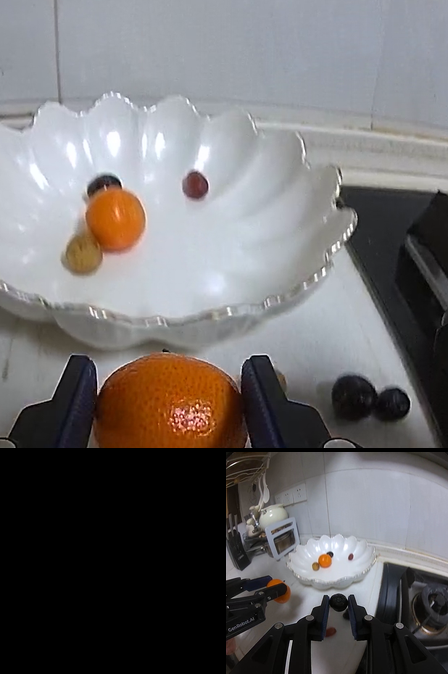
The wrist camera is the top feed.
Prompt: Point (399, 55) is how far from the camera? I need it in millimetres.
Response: Approximately 443mm.

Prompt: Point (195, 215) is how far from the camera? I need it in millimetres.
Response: Approximately 374mm.

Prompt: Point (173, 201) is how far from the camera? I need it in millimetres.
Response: Approximately 385mm.

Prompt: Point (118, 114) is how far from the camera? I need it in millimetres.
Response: Approximately 403mm.

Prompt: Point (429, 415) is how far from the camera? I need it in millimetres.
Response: Approximately 242mm.

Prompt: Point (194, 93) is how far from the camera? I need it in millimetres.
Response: Approximately 442mm.

